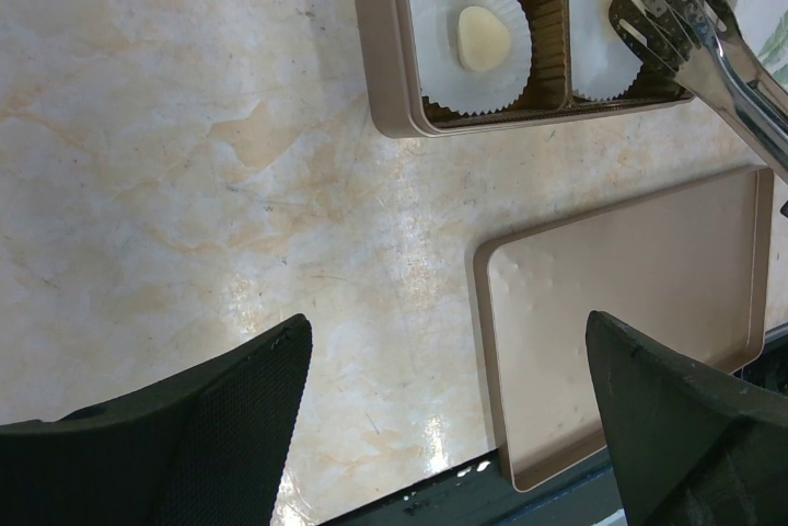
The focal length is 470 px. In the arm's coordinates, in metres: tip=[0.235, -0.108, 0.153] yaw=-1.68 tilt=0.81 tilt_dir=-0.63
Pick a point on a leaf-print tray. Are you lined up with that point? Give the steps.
Leaf-print tray: pixel (780, 22)
Where the gripper would land, going straight down: (334, 256)
Error right in the picture ≈ 0.391 m
Error up in the picture ≈ 0.176 m
Picture right, in the arm's axes = (cos(yaw), sin(yaw)) = (cos(-1.68), sin(-1.68)) = (-0.109, -0.994)
Picture up, in the arm's axes = (-sin(yaw), cos(yaw)) = (0.994, -0.109)
Move = error right * picture right + error up * picture up = 0.391 * (-0.109, -0.994) + 0.176 * (0.994, -0.109) = (0.132, -0.408) m
Target = tip + move = (0.235, -0.108) + (0.132, -0.408) = (0.367, -0.516) m
Distance to move = sqrt(0.132^2 + (-0.408)^2) = 0.429 m
Lined up (within 0.02 m)? 0.429 >= 0.02, so no
